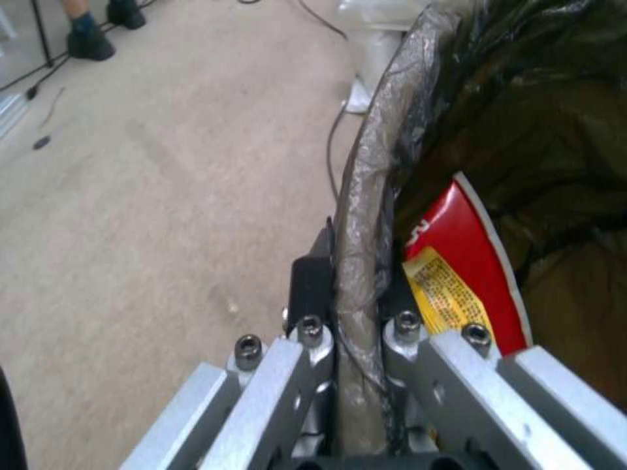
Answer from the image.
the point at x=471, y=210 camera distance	8.3 inches
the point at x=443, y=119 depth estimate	6.7 inches
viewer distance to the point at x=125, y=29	54.3 inches
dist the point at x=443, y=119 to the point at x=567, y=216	5.5 inches
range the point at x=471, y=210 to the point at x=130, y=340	23.9 inches
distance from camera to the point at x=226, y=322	23.4 inches
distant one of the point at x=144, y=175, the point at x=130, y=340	The point at x=144, y=175
